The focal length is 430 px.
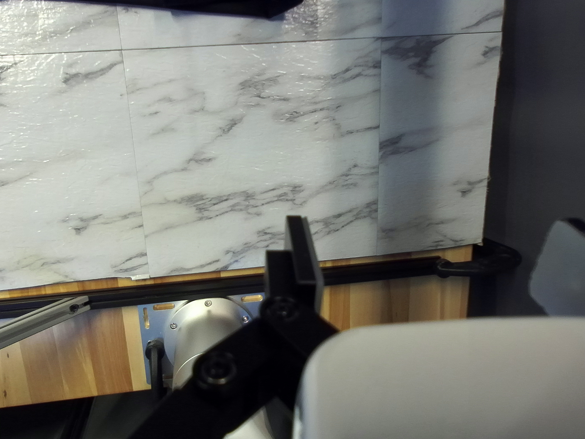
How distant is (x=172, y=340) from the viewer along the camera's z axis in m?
0.551

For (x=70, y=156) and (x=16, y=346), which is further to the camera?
(x=16, y=346)

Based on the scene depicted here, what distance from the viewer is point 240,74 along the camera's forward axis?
50.2 cm

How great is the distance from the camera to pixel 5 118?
45.3 cm

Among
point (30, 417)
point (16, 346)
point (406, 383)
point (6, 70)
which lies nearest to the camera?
point (406, 383)

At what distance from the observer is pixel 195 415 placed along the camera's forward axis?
0.086 metres

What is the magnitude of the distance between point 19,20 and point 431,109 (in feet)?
1.616

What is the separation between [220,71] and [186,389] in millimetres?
460

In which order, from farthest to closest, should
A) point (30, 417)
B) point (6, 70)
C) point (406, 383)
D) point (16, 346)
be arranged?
point (30, 417)
point (16, 346)
point (6, 70)
point (406, 383)

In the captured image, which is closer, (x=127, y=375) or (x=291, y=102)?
(x=291, y=102)

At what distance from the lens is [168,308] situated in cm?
55.5

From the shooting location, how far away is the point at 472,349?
78mm

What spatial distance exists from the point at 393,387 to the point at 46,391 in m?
0.627

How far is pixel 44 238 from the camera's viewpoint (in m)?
0.494

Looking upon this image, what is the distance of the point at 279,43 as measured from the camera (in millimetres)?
504

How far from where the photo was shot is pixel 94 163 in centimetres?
48.7

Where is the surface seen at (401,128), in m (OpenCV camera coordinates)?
(0.137, -0.116, 0.564)

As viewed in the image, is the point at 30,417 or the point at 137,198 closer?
the point at 137,198

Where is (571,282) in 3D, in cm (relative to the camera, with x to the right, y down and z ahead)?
(8.6, 2.0, 14.3)

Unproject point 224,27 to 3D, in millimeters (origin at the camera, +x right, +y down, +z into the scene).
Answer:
(-78, -219, 485)

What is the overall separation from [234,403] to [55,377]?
57.4 cm

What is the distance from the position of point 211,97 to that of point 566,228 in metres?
0.425

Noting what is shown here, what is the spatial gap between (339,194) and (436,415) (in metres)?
0.506
